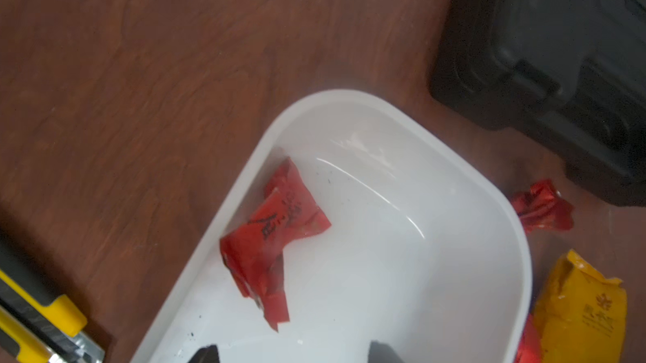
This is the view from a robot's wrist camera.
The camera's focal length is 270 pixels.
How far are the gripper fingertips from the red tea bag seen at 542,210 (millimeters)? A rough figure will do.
230
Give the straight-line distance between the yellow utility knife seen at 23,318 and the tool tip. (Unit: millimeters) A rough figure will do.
151
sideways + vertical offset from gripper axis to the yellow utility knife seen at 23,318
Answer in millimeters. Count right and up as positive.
(-143, -29)
